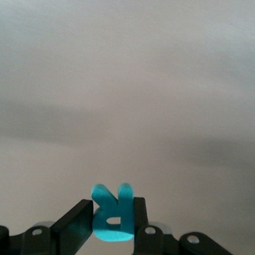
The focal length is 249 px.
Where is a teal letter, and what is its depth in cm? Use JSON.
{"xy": [111, 215], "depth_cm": 13.9}
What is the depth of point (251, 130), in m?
0.284
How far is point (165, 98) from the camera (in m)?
0.273
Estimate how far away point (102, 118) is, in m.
0.284
